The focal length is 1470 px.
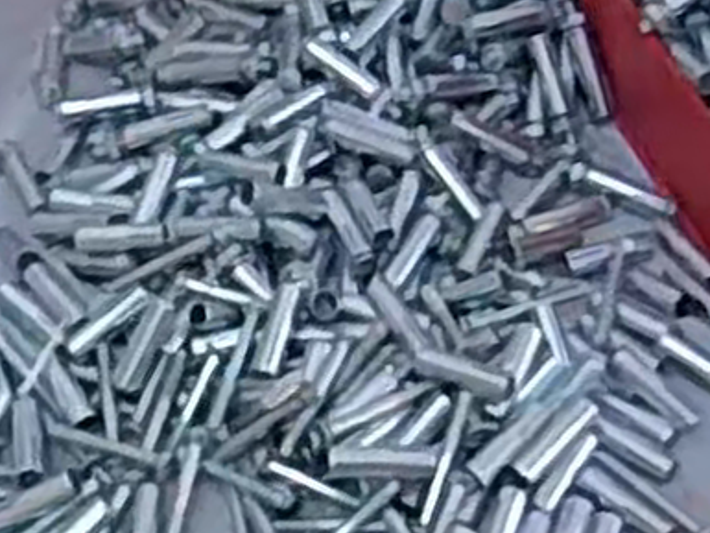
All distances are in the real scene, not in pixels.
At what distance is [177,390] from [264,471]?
55 mm

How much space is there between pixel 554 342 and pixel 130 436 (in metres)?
0.171

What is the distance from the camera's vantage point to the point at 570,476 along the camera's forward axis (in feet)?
1.782

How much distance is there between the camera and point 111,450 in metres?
0.576

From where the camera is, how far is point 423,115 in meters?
0.669

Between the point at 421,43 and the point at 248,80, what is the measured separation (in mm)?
83

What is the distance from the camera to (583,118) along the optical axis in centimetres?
68.8

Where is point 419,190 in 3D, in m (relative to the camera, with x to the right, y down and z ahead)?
(0.028, -0.033, 0.638)

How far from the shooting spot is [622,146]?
2.239 ft

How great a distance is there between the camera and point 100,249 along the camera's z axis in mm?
631

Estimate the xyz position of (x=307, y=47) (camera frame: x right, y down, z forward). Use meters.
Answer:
(-0.022, -0.100, 0.669)

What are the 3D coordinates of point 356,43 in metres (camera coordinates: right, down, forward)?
(0.001, -0.104, 0.681)

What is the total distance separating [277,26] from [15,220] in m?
0.154

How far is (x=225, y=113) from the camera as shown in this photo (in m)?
0.679

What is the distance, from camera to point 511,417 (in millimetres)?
555

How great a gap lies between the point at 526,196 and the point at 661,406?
0.140 m

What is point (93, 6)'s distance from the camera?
0.778m
